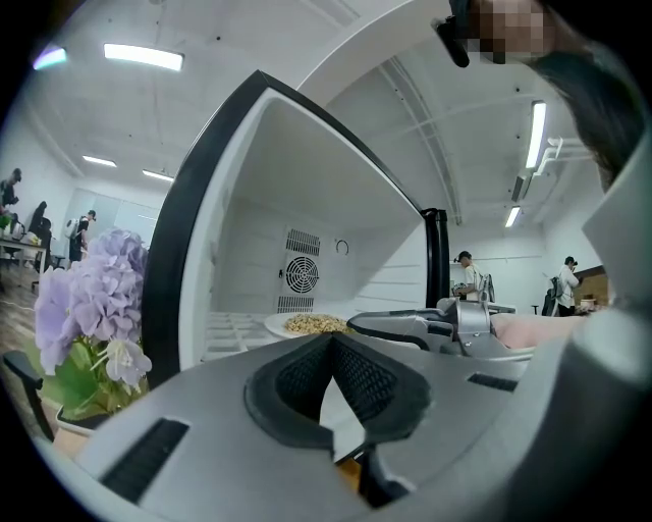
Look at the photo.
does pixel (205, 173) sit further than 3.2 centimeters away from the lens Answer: yep
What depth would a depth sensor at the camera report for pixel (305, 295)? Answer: 33.3 centimeters
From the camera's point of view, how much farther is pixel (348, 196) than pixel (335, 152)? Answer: 9.0 centimeters
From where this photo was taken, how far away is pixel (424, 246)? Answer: 30.2 centimeters
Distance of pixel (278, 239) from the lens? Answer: 30.7 centimeters
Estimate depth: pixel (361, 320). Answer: 15.9 centimeters
